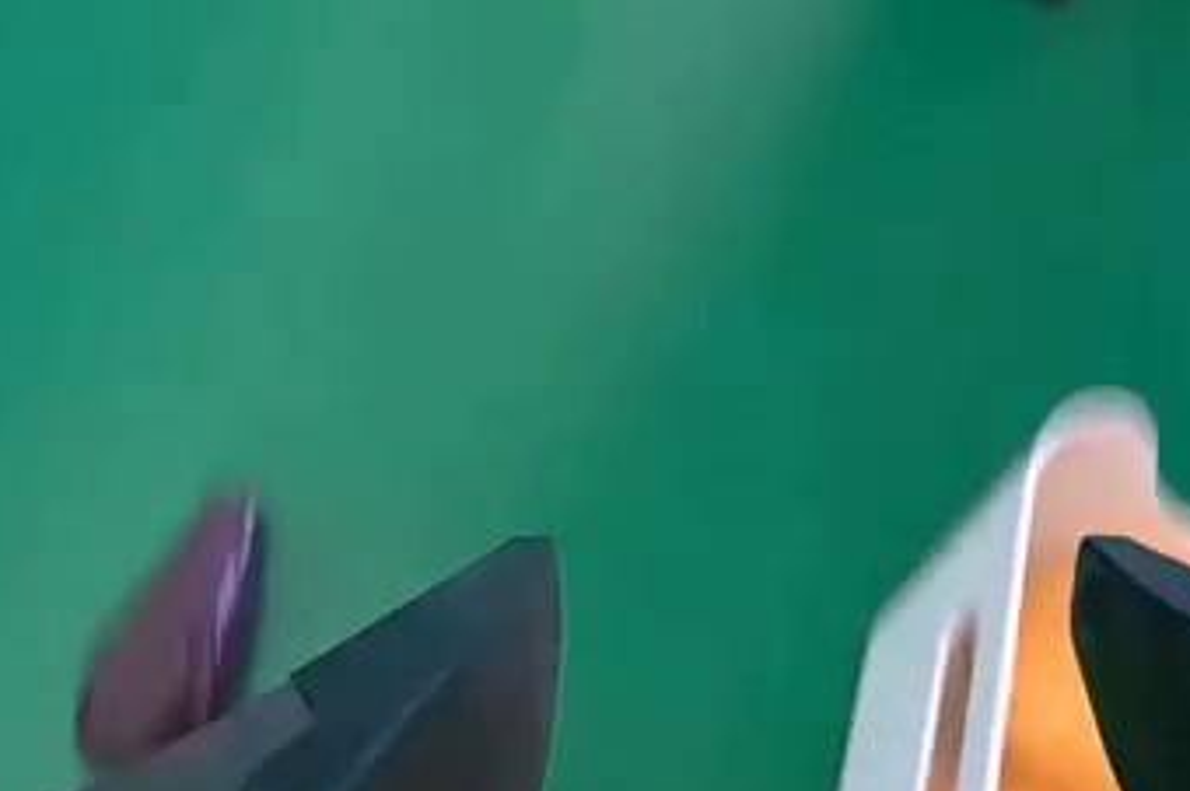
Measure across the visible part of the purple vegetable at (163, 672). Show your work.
Physical size ~ 4.8 cm
Edges: (89, 766), (264, 547)
Size in the image = sqrt((264 - 89)**2 + (766 - 547)**2) = 280 px
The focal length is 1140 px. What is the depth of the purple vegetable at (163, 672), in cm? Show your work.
Distance = focal length * physical size / size in the image = 1140 * 4.8 / 280 = 19.5 cm
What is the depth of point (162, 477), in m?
0.23
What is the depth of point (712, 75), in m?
0.32
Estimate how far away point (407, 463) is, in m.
0.24
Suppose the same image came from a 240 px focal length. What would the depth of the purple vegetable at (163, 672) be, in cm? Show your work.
Distance = focal length * physical size / size in the image = 240 * 4.8 / 280 = 4.1 cm
